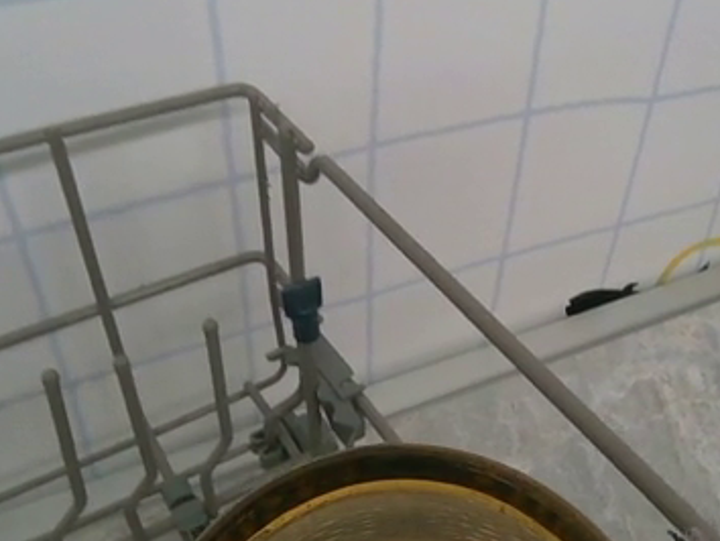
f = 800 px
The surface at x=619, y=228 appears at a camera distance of 16.7 inches.
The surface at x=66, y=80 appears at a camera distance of 10.5 inches.
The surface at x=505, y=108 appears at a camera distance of 13.7 inches.
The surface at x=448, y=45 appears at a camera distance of 12.5 inches.
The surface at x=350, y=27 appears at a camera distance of 11.7 inches.
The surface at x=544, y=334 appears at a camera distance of 16.9 inches.
